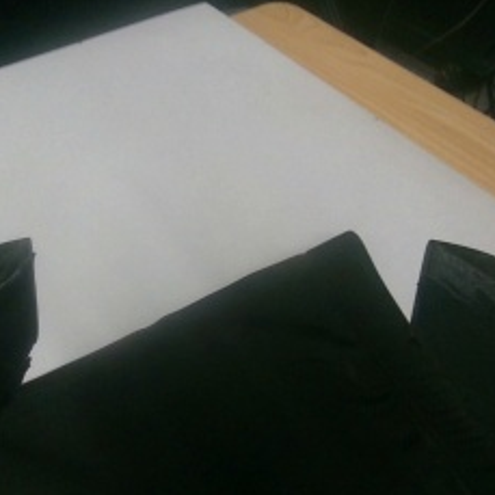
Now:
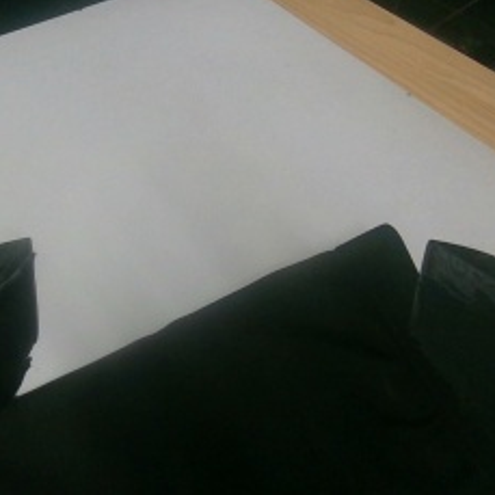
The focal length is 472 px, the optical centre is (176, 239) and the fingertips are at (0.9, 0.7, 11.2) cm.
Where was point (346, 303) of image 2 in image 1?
[315, 300]
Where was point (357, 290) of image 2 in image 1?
[325, 288]
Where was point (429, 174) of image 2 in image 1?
[391, 188]
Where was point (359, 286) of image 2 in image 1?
[327, 285]
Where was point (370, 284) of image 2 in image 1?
[336, 283]
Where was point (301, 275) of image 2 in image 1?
[277, 276]
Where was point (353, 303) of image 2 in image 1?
[321, 300]
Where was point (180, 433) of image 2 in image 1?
[168, 415]
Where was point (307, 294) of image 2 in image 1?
[281, 292]
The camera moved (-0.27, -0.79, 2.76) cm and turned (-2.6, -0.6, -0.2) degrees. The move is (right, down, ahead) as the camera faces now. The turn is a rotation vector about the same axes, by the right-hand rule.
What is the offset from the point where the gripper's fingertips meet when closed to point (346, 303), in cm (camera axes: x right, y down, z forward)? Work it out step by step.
Match in image 1: (315, 300)
Lens distortion: small
Corrected for the turn = (315, 300) rotated by (2.6, 0.6, 0.2) degrees = (320, 279)
Shift in x = 320 - 346 = -26 px
Pixels from centre = 320 - 176 = 144 px
Depth = (focal length · move right - pixels from centre · move ahead) / shift = (472 · (-0.27) - 144 · 2.76) / (-26) = (-127.44 - 397.44) / (-26) = -524.88 / (-26) = 20.2 cm
Right of the camera = (x - centre x) · depth / focal length = (346 - 176) · 20.2 / 472 = 7.3 cm
Down from the camera = (y - centre y) · depth / focal length = (303 - 239) · 20.2 / 472 = 2.7 cm
Offset = (right, down, depth) - fingertips = (7.3, 2.7, 20.2) - (0.9, 0.7, 11.2) = (6.4, 2.0, 9.0) cm
Between the fingers? no
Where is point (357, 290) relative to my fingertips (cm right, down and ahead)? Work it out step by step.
Match in image 1: (325, 288)
Lens distortion: small
Corrected for the turn = (325, 288) rotated by (2.6, 0.6, 0.2) degrees = (330, 267)
Shift in x = 330 - 357 = -27 px
Pixels from centre = 330 - 176 = 154 px
Depth = (focal length · move right - pixels from centre · move ahead) / shift = (472 · (-0.27) - 154 · 2.76) / (-27) = (-127.44 - 425.04) / (-27) = -552.48 / (-27) = 20.5 cm
Right of the camera = (x - centre x) · depth / focal length = (357 - 176) · 20.5 / 472 = 7.9 cm
Down from the camera = (y - centre y) · depth / focal length = (290 - 239) · 20.5 / 472 = 2.2 cm
Offset = (right, down, depth) - fingertips = (7.9, 2.2, 20.5) - (0.9, 0.7, 11.2) = (7.0, 1.5, 9.3) cm
Between the fingers? no
